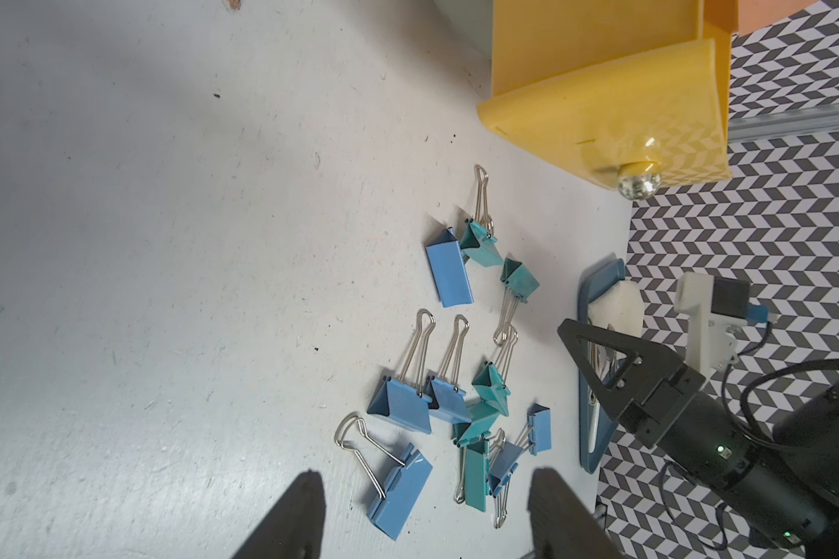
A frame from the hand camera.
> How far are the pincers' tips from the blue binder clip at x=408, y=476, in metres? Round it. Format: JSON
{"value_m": 0.20}
